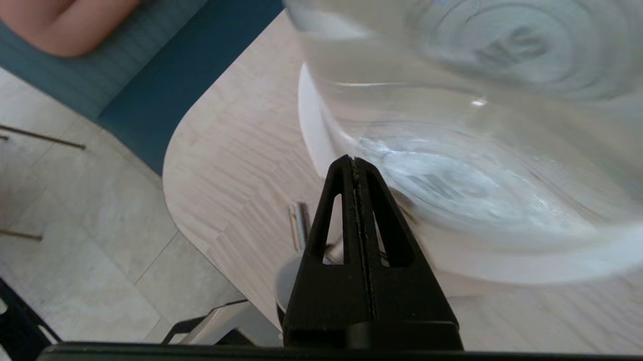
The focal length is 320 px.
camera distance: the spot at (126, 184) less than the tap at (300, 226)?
no

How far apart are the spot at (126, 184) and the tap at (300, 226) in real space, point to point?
135.0 cm

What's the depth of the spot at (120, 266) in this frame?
130.4 cm

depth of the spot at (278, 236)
40.6 cm

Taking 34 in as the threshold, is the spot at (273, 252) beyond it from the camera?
no

